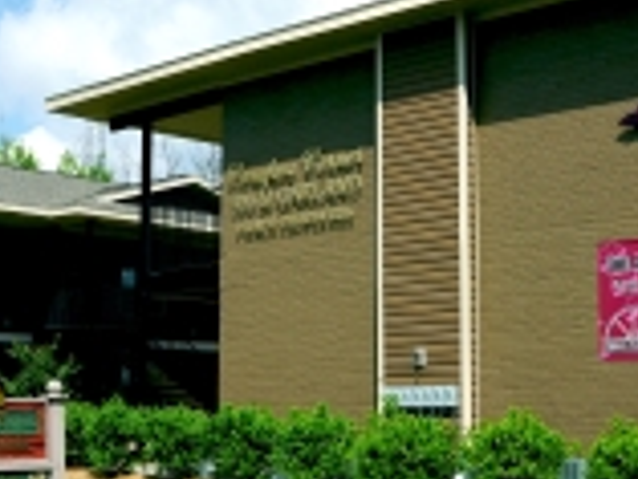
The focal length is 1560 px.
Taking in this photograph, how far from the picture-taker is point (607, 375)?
1400 centimetres

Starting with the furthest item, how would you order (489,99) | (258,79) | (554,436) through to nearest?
(258,79) > (489,99) > (554,436)

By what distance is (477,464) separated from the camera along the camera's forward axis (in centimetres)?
1316

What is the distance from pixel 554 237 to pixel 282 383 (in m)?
4.28

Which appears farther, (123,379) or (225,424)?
(123,379)

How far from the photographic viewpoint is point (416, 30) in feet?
53.2

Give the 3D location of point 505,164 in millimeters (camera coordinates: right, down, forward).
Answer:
(1838, -739, 15241)

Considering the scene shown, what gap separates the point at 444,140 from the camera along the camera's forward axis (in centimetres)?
1567

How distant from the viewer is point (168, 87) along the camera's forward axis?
19360 millimetres

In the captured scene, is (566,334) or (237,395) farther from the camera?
(237,395)

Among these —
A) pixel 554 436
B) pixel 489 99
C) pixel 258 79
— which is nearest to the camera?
pixel 554 436

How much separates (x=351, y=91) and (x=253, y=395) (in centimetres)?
370

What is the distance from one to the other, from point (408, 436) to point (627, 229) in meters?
2.72

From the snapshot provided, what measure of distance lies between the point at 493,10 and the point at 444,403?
12.9ft

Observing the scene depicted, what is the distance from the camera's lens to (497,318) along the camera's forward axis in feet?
49.5

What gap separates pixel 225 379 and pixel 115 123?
429cm

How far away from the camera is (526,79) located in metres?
15.2

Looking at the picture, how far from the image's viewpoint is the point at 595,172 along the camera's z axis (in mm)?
14392

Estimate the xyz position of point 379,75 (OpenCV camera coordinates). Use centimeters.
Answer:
(65, -175, 1651)

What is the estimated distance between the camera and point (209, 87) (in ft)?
62.7

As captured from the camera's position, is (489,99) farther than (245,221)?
No

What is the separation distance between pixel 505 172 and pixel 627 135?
1.47 meters

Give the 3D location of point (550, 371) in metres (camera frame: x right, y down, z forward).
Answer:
(2.17, 1.24, 14.53)
